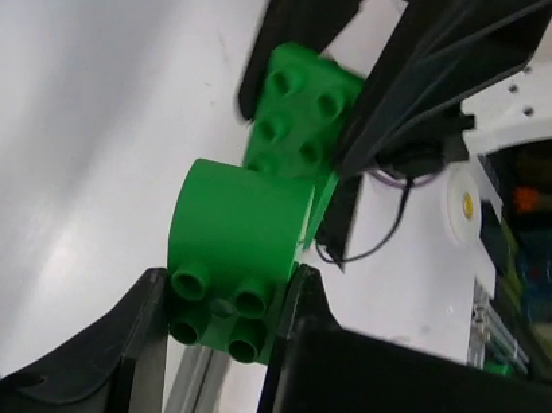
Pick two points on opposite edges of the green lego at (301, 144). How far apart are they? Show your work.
True size ≈ 2.4 cm
Edge pixels: (252, 131), (330, 152)
Apparent size = sqrt((330 - 252)^2 + (152 - 131)^2) = 81 px
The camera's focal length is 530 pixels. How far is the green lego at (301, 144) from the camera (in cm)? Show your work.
Depth = focal length * true size / apparent size = 530 * 2.4 / 81 = 15.7 cm
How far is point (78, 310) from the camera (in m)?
0.331
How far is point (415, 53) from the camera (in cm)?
13.7
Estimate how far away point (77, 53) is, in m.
0.348
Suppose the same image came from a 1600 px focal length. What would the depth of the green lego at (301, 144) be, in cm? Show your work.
Depth = focal length * true size / apparent size = 1600 * 2.4 / 81 = 47.4 cm
